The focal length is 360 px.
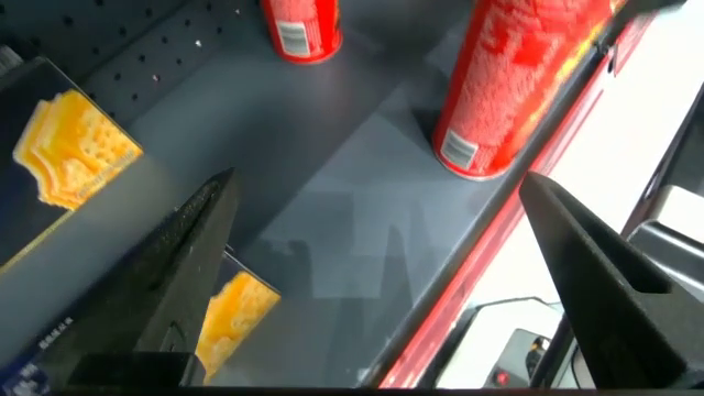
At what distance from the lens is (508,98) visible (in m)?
0.190

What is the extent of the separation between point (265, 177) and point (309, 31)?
12.7 centimetres

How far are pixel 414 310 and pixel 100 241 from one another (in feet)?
0.779

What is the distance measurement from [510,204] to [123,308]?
0.855 feet

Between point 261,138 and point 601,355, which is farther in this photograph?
point 261,138

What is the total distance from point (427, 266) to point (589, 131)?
0.948 ft

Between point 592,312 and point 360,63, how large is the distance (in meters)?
0.289

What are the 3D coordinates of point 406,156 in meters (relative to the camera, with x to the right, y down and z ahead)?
(0.044, -0.037, 0.284)

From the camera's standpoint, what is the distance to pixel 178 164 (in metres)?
0.291

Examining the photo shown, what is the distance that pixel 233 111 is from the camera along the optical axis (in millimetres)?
306

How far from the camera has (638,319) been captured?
7.3 centimetres

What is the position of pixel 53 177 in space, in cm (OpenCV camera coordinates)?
(-21.1, -1.9, 25.1)

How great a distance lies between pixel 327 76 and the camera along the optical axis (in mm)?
319

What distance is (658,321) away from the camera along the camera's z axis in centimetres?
7.0

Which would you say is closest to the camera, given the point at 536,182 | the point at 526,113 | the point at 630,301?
the point at 630,301

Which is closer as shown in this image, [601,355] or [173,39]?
[601,355]

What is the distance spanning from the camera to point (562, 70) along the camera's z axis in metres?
0.174

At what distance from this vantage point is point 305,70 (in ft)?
1.056

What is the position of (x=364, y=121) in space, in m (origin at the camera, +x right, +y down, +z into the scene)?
(0.011, -0.069, 0.299)

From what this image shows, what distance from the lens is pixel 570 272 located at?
9.6 centimetres

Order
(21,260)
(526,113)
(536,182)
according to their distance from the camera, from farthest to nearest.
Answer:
(21,260) > (526,113) > (536,182)

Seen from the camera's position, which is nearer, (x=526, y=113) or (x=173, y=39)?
(x=526, y=113)
